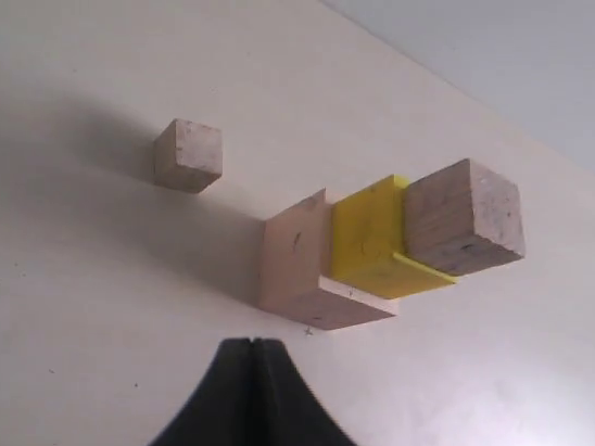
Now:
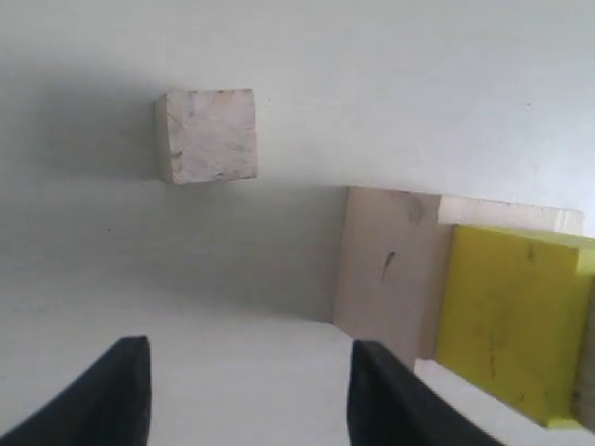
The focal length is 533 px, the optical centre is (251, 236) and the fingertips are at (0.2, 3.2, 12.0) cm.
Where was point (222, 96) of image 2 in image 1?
[204, 128]
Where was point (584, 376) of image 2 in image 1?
[406, 229]
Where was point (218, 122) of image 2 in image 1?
[202, 140]
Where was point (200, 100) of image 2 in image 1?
[193, 126]
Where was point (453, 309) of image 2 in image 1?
[337, 243]
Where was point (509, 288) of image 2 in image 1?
[365, 210]
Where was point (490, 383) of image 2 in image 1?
[362, 259]
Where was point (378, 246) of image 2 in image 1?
[288, 236]
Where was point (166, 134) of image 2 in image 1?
[174, 138]
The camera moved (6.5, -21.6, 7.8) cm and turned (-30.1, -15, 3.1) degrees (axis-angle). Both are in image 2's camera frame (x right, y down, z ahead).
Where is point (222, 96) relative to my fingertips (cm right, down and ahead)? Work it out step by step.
Same point in image 1: (204, 128)
Lens distortion: small
Corrected for the turn = (204, 128) rotated by (30.1, 15, -3.1) degrees = (338, -242)
Parallax in y = -242 - 96 = -338 px
Pixels from centre = -242 - 236 = -478 px
Depth = (focal length · move down - pixels from centre · move ahead) / parallax = (533 · (-21.6) - (-478) · 7.8) / (-338) = (-11512.8 - (-3728.4)) / (-338) = -7784.4 / (-338) = 23.0 cm
Right of the camera = (x - centre x) · depth / focal length = (222 - 251) · 23.0 / 533 = -1.3 cm
Down from the camera = (y - centre y) · depth / focal length = (96 - 236) · 23.0 / 533 = -6.0 cm
Offset = (right, down, depth) - fingertips = (-1.3, -6.0, 23.0) - (0.2, 3.2, 12.0) = (-1.5, -9.2, 11.0) cm
Between the fingers? no
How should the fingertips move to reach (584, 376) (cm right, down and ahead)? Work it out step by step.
Same point in image 1: (406, 229)
Lens distortion: small
Corrected for the turn = (406, 229) rotated by (30.1, 15, -3.1) degrees = (615, -126)
Parallax in y = -126 - 376 = -502 px
Pixels from centre = -126 - 236 = -362 px
Depth = (focal length · move down - pixels from centre · move ahead) / parallax = (533 · (-21.6) - (-362) · 7.8) / (-502) = (-11512.8 - (-2823.6)) / (-502) = -8689.2 / (-502) = 17.3 cm
Right of the camera = (x - centre x) · depth / focal length = (584 - 251) · 17.3 / 533 = 10.8 cm
Down from the camera = (y - centre y) · depth / focal length = (376 - 236) · 17.3 / 533 = 4.5 cm
Offset = (right, down, depth) - fingertips = (10.8, 4.5, 17.3) - (0.2, 3.2, 12.0) = (10.6, 1.3, 5.3) cm
Between the fingers? no
